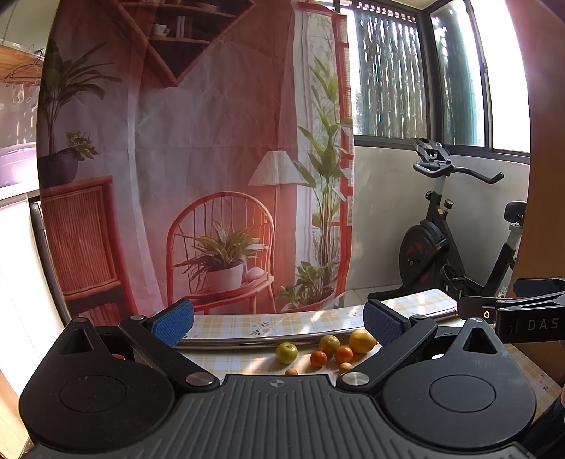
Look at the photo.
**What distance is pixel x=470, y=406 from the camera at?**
about 4.0cm

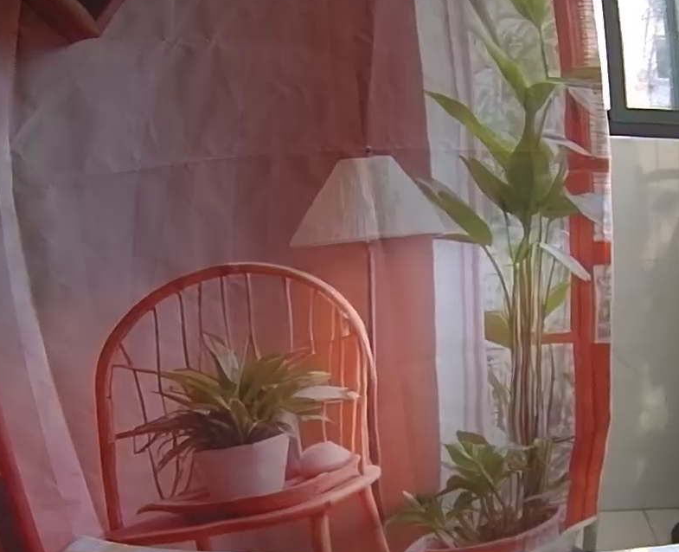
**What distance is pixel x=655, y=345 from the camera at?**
about 145.2cm

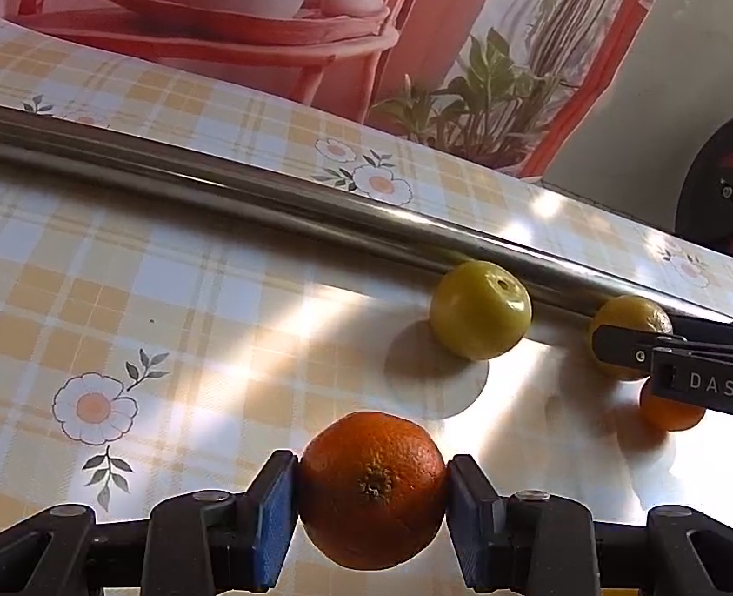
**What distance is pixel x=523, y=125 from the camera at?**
about 95.4cm

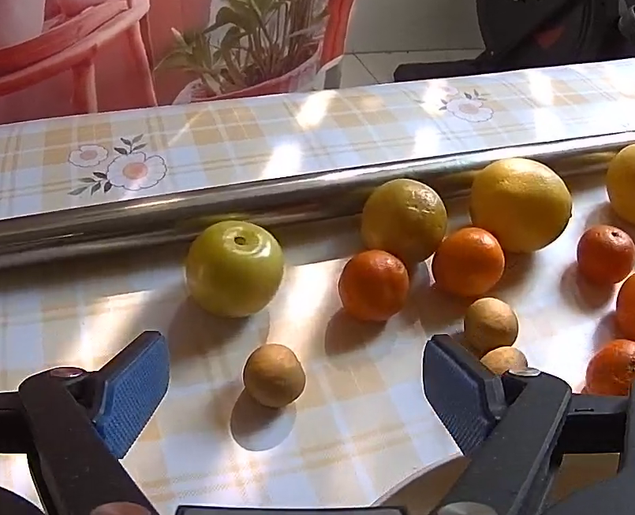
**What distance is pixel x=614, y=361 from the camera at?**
about 25.5cm

